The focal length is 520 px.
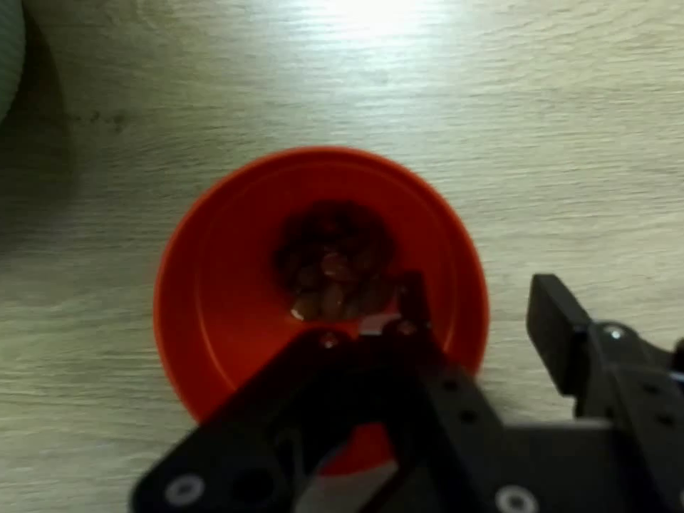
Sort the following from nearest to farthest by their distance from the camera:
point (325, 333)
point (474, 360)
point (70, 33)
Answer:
point (325, 333) < point (474, 360) < point (70, 33)

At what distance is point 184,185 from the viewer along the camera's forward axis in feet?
0.83

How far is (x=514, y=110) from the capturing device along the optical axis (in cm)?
24.9

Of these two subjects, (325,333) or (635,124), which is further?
(635,124)

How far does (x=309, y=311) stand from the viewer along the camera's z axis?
0.753 ft

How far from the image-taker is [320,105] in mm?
248

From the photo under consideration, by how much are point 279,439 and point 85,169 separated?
204 mm

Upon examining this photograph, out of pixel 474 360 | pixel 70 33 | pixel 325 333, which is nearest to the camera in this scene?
pixel 325 333

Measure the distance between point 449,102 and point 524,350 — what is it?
0.427ft

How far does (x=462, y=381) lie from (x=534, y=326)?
79mm

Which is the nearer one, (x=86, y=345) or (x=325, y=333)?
(x=325, y=333)

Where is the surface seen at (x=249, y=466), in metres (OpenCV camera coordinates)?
(-0.015, 0.034, 0.085)

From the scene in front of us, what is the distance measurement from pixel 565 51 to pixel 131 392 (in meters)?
0.27

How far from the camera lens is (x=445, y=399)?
9.2 centimetres

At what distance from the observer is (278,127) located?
24.9 centimetres

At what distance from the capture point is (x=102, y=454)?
26.8cm

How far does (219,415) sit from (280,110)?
181mm

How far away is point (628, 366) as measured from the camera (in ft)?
0.33

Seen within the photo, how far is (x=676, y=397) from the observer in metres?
0.09

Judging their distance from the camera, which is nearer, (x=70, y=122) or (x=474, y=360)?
(x=474, y=360)

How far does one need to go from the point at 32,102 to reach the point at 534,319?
0.24 m

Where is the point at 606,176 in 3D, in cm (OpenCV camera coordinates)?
(13.2, -4.0, 25.3)

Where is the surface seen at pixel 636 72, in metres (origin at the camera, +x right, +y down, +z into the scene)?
(0.144, -0.090, 0.247)
